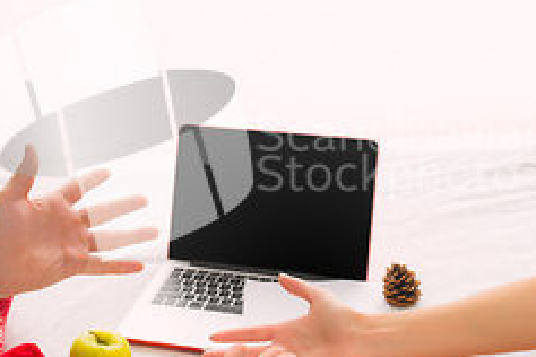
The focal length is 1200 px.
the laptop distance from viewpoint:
6.3 feet
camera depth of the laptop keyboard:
6.2 feet
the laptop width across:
1.1 feet
